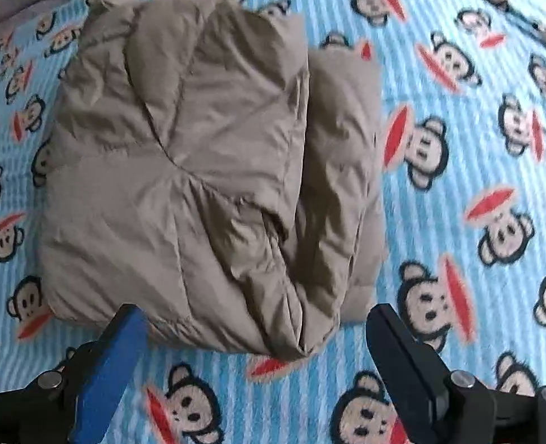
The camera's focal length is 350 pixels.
The 3D distance between the surface at (487, 285) and the surface at (12, 179) comes to 579 mm.
Between the surface at (431, 335) and the surface at (401, 370), the more distant from the lens is the surface at (431, 335).
Ranking the surface at (12, 179) and the surface at (104, 113) by depth, the farther comes out as the surface at (12, 179).
The scene depth at the surface at (90, 75) is 256 mm.
Between the surface at (487, 285) and the surface at (168, 12), the one lying at greater depth is the surface at (487, 285).
